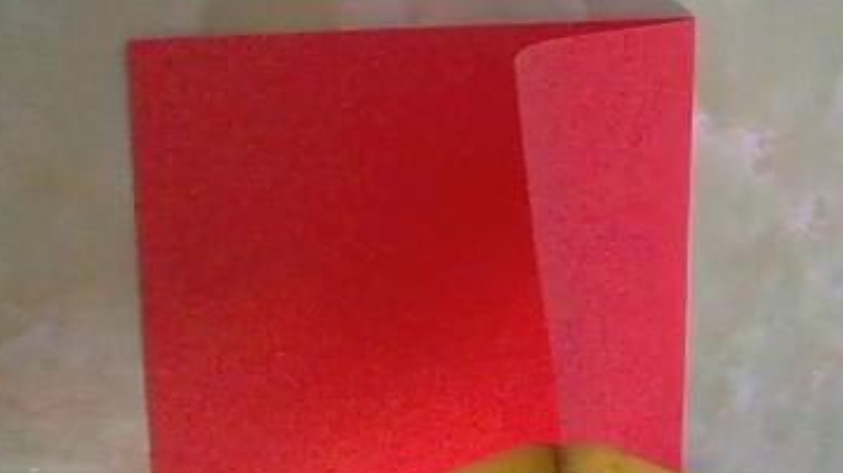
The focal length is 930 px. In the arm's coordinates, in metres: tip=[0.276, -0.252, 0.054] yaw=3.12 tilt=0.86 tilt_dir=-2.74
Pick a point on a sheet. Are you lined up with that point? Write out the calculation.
Sheet: at (335, 264)
Going straight down, the gripper lands at: (345, 330)
Error right in the picture ≈ -0.001 m
Error up in the picture ≈ 0.009 m
Picture right, in the arm's axes = (cos(yaw), sin(yaw)) = (cos(3.12), sin(3.12)) = (-1.000, 0.022)
Picture up, in the arm's axes = (-sin(yaw), cos(yaw)) = (-0.022, -1.000)
Move = error right * picture right + error up * picture up = -0.001 * (-1.000, 0.022) + 0.009 * (-0.022, -1.000) = (0.001, -0.009) m
New position = tip + move = (0.276, -0.252) + (0.001, -0.009) = (0.277, -0.261) m
Distance to move = sqrt(0.001^2 + (-0.009)^2) = 0.009 m
Lined up (within 0.02 m)? 0.009 < 0.02, so yes
